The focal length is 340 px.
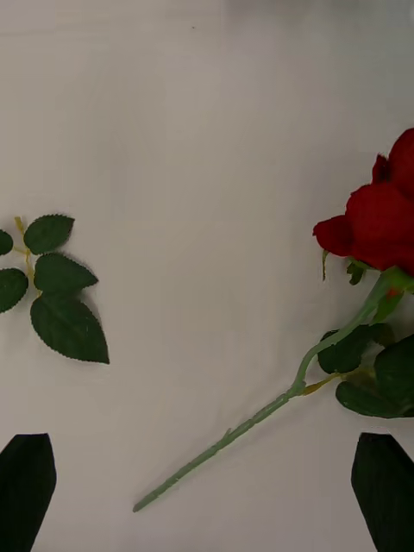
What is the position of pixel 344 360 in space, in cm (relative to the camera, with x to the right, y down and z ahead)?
(8.1, 4.9, 19.6)

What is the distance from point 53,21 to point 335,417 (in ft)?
1.175

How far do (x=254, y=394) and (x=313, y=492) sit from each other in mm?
72

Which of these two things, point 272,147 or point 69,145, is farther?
point 69,145

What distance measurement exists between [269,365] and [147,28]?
9.88 inches

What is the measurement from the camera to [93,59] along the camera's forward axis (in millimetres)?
255

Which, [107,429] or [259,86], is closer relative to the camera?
[259,86]

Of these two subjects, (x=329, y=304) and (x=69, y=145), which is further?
(x=69, y=145)

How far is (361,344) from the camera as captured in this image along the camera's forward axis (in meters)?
0.195

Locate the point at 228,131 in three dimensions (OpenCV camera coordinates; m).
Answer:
(0.015, -0.096, 0.224)

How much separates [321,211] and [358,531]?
202 millimetres

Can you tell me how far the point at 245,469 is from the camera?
23.2cm

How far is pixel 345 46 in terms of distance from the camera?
199mm

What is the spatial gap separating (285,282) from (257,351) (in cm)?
5.0

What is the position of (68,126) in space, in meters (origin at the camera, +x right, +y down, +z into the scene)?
(-0.108, -0.118, 0.265)

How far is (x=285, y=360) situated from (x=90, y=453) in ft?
0.593

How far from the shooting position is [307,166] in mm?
209

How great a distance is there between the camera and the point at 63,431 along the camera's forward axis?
0.283m

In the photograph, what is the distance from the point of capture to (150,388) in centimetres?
25.3

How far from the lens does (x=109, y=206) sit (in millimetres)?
256

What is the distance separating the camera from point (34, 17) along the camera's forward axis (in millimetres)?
271
